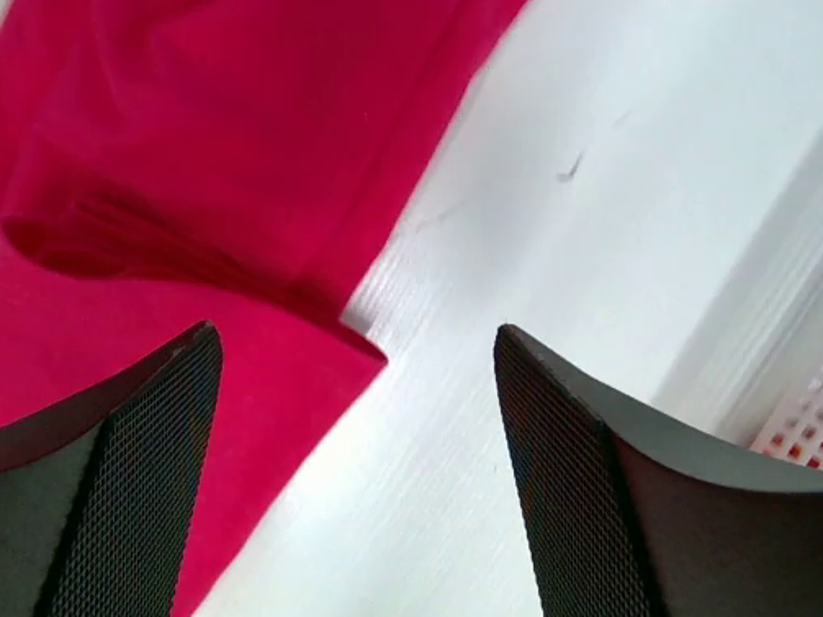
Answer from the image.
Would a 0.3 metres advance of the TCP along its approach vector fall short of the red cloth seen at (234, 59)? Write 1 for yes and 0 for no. 0
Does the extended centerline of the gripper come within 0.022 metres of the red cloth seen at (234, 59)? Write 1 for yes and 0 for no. 0
